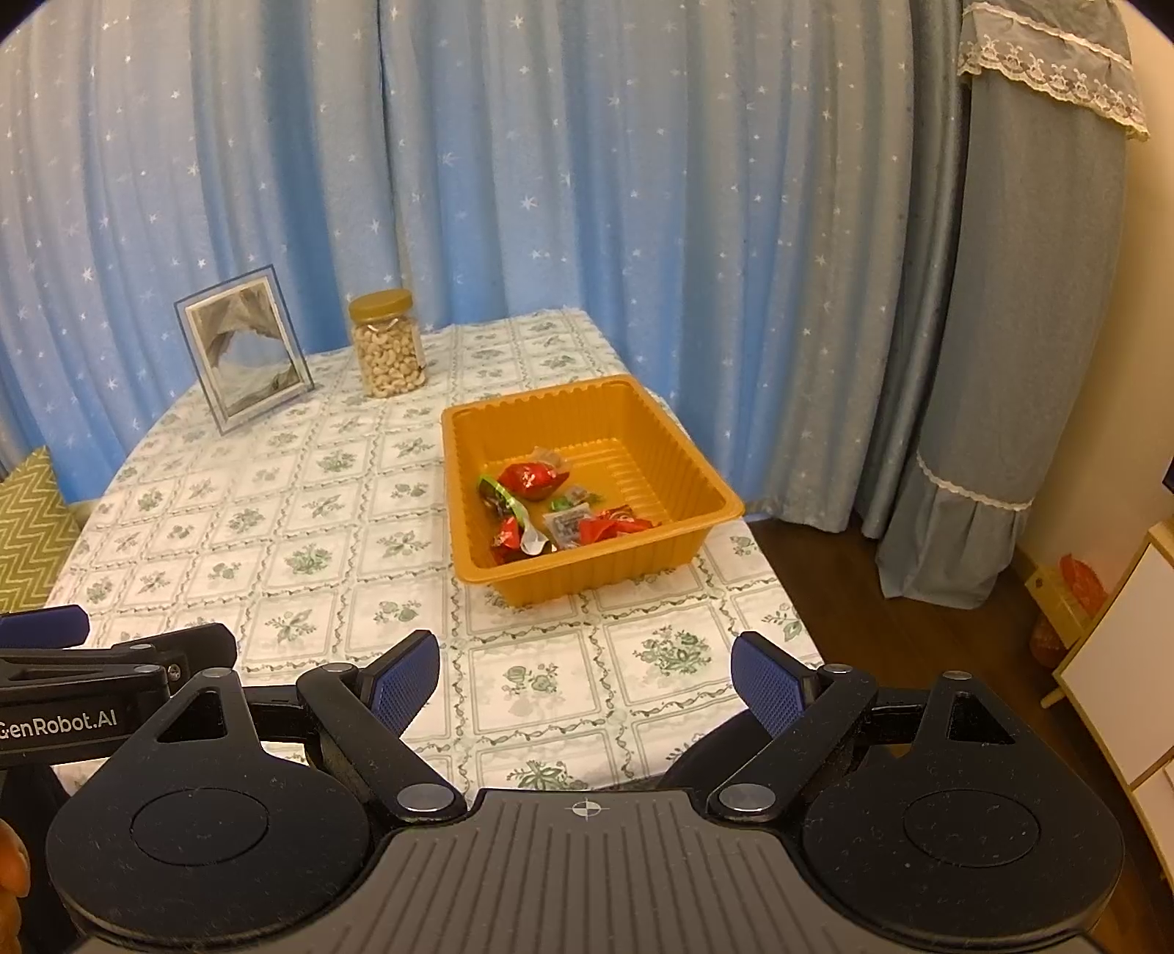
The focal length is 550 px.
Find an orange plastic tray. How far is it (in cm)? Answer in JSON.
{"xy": [625, 448], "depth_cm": 58.9}
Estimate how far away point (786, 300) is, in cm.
116.4
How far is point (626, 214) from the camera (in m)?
0.99
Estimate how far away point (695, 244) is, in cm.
101.3
